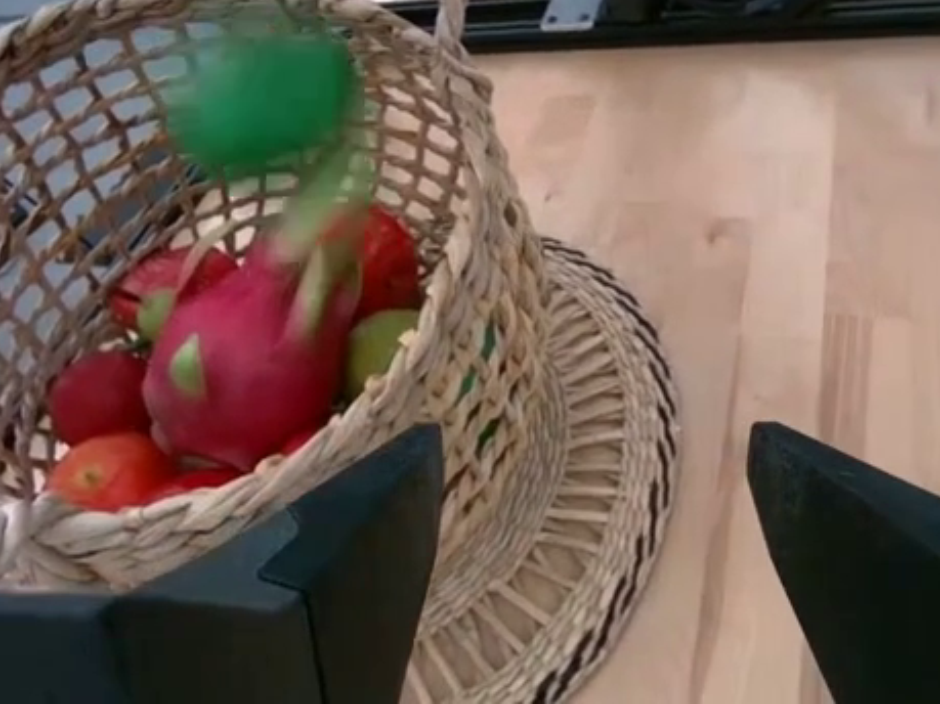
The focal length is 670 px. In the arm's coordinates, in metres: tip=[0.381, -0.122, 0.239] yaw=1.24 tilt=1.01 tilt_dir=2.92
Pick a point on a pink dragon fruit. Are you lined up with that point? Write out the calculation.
Pink dragon fruit: at (242, 367)
Spot straight below the gripper: (650, 701)
Offset right in the picture ≈ -0.159 m
Offset up in the picture ≈ 0.113 m
Picture right, in the arm's axes = (cos(yaw), sin(yaw)) = (cos(1.24), sin(1.24)) = (0.325, 0.946)
Picture up, in the arm's axes = (-sin(yaw), cos(yaw)) = (-0.946, 0.325)
Move = offset right * picture right + offset up * picture up = -0.159 * (0.325, 0.946) + 0.113 * (-0.946, 0.325) = (-0.159, -0.114) m
Target = tip + move = (0.381, -0.122) + (-0.159, -0.114) = (0.222, -0.236) m
Length of the move = sqrt((-0.159)^2 + (-0.114)^2) = 0.196 m
Lined up (within 0.02 m)? 0.196 >= 0.02, so no
